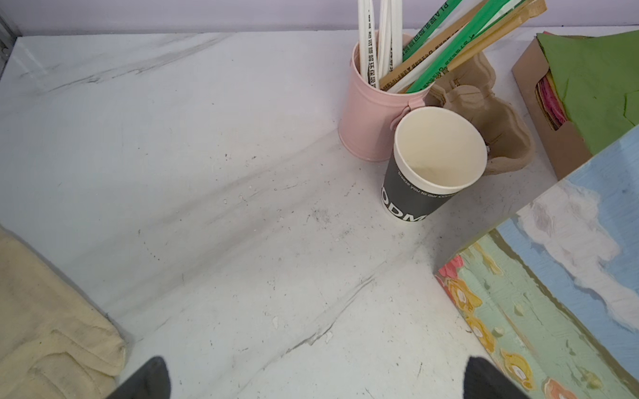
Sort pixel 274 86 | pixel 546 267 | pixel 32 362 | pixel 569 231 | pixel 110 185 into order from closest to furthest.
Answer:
1. pixel 569 231
2. pixel 546 267
3. pixel 32 362
4. pixel 110 185
5. pixel 274 86

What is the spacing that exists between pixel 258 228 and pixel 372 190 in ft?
0.482

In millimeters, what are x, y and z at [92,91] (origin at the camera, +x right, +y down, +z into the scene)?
(-310, -138, 435)

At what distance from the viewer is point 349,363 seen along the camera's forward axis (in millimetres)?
317

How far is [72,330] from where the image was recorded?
0.305 m

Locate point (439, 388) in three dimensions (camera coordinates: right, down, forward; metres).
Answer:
(0.117, 0.172, 0.314)

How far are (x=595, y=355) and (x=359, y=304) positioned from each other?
192 millimetres

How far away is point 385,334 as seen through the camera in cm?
33.1

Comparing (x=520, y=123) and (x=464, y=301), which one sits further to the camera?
(x=520, y=123)

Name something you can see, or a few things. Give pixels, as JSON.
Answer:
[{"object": "lidless black cup", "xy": [426, 176]}]

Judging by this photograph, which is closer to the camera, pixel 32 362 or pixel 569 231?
pixel 569 231

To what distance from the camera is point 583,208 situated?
0.180 meters

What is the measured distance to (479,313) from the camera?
1.014 feet

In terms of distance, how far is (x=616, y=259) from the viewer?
17.4 centimetres

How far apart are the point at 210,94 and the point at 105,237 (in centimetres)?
21.6

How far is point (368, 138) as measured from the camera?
38.5 cm

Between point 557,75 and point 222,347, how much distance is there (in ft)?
1.746

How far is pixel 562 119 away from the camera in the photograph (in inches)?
16.63
